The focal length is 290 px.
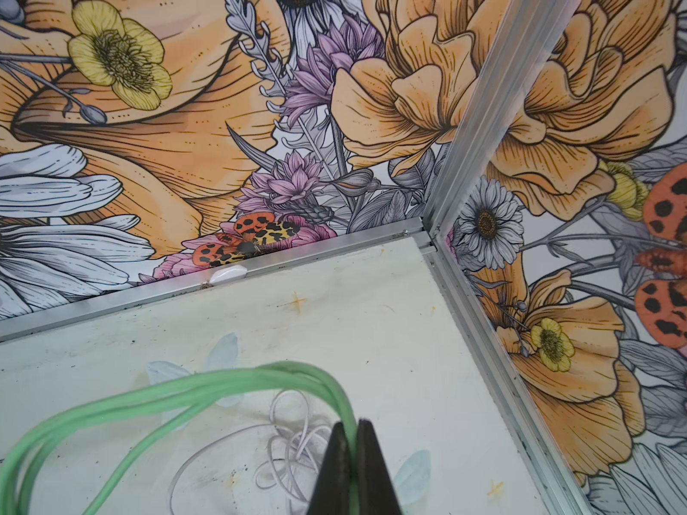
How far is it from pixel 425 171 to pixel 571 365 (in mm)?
295

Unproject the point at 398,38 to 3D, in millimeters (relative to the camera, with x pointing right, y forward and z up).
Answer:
(50, 269, 184)

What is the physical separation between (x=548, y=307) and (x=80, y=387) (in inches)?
21.81

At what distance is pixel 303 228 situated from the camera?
1.454 ft

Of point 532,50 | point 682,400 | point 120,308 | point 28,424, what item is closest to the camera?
point 682,400

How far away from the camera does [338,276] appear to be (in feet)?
1.380

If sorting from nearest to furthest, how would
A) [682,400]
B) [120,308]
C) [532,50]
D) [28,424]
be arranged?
[682,400] → [532,50] → [28,424] → [120,308]

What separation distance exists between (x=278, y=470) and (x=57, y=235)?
33.0cm

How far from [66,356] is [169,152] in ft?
0.885

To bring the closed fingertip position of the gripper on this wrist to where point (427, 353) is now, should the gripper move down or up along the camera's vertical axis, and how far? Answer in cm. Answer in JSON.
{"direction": "down", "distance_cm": 6.3}

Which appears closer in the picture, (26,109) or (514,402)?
(26,109)

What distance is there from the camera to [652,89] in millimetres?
212

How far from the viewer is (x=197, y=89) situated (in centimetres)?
25.1

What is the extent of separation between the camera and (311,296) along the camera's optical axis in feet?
1.322

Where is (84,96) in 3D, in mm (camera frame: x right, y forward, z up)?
(-195, 232, 114)

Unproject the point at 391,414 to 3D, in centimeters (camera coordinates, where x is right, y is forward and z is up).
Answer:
(5.8, 33.1, -17.4)

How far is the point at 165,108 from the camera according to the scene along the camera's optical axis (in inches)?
10.04

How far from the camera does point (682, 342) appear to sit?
220mm

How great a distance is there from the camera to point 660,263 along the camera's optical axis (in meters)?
0.225

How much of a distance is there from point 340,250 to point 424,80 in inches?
9.32

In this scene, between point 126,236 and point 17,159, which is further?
point 126,236

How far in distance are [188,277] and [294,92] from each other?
286 mm

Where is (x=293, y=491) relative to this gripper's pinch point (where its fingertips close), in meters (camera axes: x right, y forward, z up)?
(-0.054, 0.199, -0.172)

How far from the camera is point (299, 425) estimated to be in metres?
0.321

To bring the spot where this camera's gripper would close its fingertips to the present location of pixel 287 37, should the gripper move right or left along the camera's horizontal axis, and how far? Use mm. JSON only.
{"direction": "left", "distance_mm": 47}

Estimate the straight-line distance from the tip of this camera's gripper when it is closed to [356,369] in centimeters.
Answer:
27.5

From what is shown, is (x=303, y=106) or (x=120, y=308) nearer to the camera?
(x=303, y=106)
